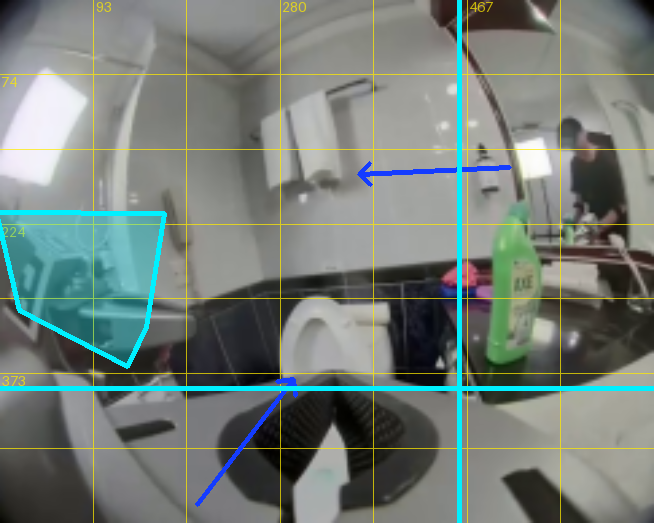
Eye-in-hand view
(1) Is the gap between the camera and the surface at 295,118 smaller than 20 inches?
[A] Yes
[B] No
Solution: [B] No
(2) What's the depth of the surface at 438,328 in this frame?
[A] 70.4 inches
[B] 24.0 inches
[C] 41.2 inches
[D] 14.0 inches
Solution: [B] 24.0 inches
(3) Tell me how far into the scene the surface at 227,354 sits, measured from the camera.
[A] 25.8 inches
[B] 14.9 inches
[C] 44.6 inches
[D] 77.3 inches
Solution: [A] 25.8 inches
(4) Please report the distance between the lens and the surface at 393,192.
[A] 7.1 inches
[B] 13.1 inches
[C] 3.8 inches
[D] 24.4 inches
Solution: [D] 24.4 inches
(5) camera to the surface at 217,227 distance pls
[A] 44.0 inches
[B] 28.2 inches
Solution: [B] 28.2 inches
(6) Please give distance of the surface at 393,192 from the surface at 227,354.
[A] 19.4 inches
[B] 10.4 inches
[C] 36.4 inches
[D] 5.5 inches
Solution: [C] 36.4 inches
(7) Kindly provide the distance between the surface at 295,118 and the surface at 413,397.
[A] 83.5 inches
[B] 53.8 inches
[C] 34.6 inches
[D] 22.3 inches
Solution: [C] 34.6 inches
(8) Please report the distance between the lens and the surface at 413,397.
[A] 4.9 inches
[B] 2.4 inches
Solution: [B] 2.4 inches
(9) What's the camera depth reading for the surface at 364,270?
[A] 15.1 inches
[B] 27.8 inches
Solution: [B] 27.8 inches
